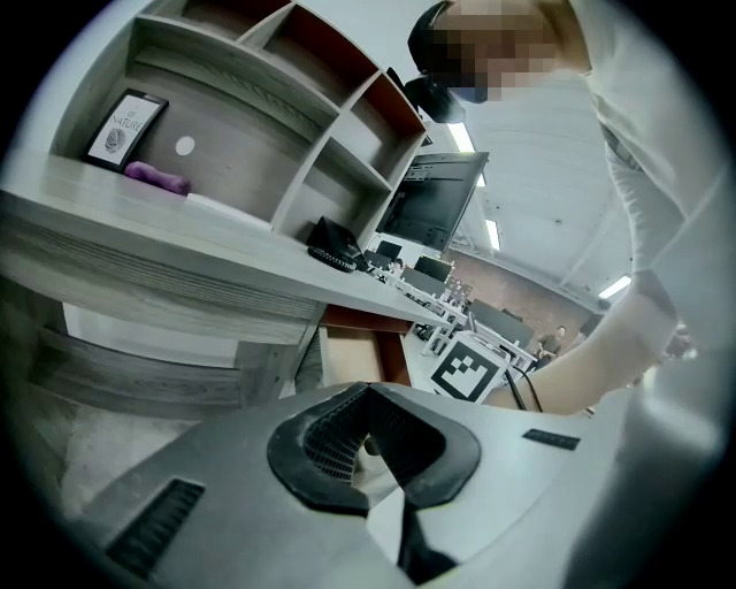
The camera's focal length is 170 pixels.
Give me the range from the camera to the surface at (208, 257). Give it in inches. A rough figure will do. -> around 3in
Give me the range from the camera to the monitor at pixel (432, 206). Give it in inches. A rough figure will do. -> around 37in
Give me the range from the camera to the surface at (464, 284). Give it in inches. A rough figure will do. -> around 92in
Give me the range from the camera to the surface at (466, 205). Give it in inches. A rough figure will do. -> around 32in
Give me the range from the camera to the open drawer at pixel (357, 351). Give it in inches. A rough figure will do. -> around 12in
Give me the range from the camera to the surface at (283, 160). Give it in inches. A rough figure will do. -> around 15in
